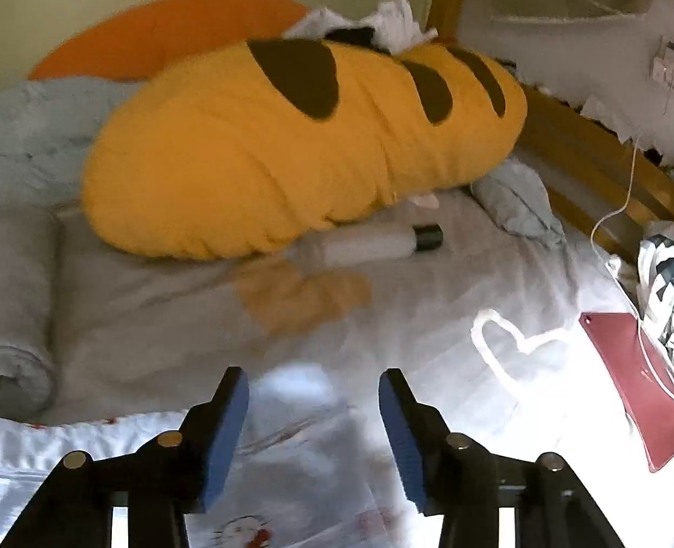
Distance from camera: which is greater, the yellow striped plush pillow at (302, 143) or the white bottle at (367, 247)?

The white bottle

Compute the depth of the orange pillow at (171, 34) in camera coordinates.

Approx. 44.3 cm

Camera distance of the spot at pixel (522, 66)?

Approx. 73.1 cm

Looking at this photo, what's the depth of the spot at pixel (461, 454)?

Approx. 7.0 cm

